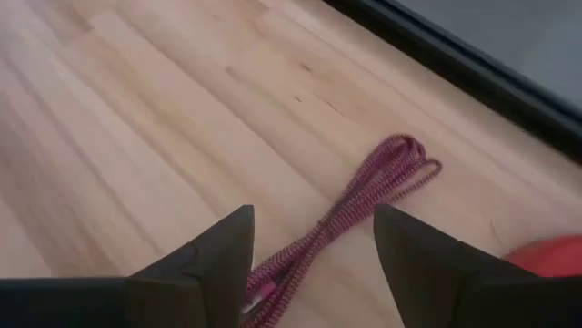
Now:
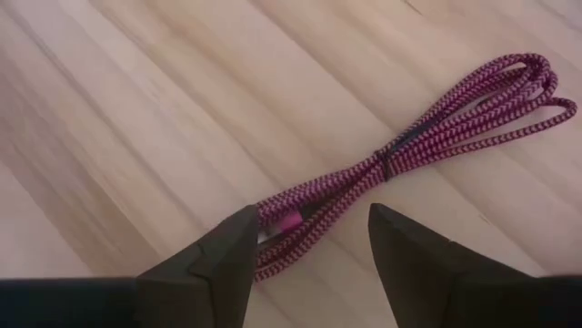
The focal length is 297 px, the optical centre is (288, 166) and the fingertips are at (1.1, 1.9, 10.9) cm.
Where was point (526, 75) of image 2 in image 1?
[405, 148]
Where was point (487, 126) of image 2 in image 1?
[390, 187]
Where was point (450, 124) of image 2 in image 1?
[368, 189]
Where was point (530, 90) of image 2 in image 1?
[411, 156]
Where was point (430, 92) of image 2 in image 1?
[349, 166]
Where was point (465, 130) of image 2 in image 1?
[378, 192]
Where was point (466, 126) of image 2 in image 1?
[379, 188]
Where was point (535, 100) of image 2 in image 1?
[416, 162]
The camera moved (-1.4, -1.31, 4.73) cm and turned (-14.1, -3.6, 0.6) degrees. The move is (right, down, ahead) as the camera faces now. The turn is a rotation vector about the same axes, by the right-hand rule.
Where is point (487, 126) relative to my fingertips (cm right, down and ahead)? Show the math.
Match in image 1: (390, 187)
Lens distortion: small
With the camera's turn undone = (390, 187) rotated by (14.1, 3.6, -0.6) degrees = (413, 112)
Parallax in x = 413 - 487 = -74 px
Pixels from centre = 413 - 288 = 125 px
Depth = (focal length * move right - pixels from centre * move ahead) / parallax = (297 * (-1.4) - 125 * 4.73) / (-74) = (-415.8 - 591.25) / (-74) = -1007.05 / (-74) = 13.6 cm
Right of the camera: about 9.3 cm
Down from the camera: about -1.9 cm
From the fingertips = (right, down, depth) - fingertips = (9.3, -1.9, 13.6) - (1.1, 1.9, 10.9) = (8.2, -3.8, 2.7) cm
Between the fingers? no
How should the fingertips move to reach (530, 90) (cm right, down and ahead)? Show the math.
Match in image 1: (411, 156)
Lens distortion: small
With the camera's turn undone = (411, 156) rotated by (14.1, 3.6, -0.6) degrees = (439, 78)
Parallax in x = 439 - 530 = -91 px
Pixels from centre = 439 - 288 = 151 px
Depth = (focal length * move right - pixels from centre * move ahead) / parallax = (297 * (-1.4) - 151 * 4.73) / (-91) = (-415.8 - 714.23) / (-91) = -1130.03 / (-91) = 12.4 cm
Right of the camera: about 10.3 cm
Down from the camera: about -3.2 cm
From the fingertips = (right, down, depth) - fingertips = (10.3, -3.2, 12.4) - (1.1, 1.9, 10.9) = (9.2, -5.1, 1.5) cm
Between the fingers? no
